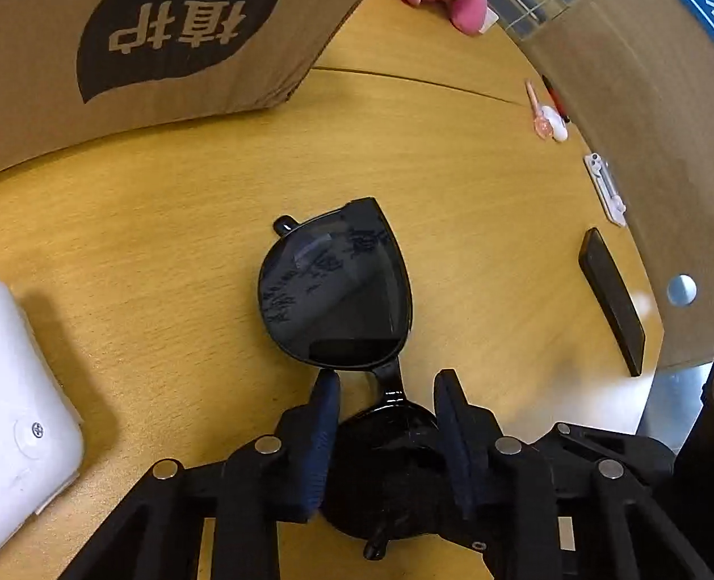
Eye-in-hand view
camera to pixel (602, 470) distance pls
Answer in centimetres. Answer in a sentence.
In this image, the depth of pixel (602, 470) is roughly 6.0 cm.
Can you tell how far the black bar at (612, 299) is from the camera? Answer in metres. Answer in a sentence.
The camera is separated from the black bar at (612, 299) by 0.276 m.
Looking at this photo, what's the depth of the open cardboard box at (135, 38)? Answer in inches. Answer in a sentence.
The range from the camera to the open cardboard box at (135, 38) is 2.8 in.
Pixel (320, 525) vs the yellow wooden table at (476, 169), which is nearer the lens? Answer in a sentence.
In this photo, of pixel (320, 525) and the yellow wooden table at (476, 169), the one closer to the camera is pixel (320, 525).
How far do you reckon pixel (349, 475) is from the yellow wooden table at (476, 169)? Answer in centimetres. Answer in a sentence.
The vector from pixel (349, 475) to the yellow wooden table at (476, 169) has a length of 21.4 cm.
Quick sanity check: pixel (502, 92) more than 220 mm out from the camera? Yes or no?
yes
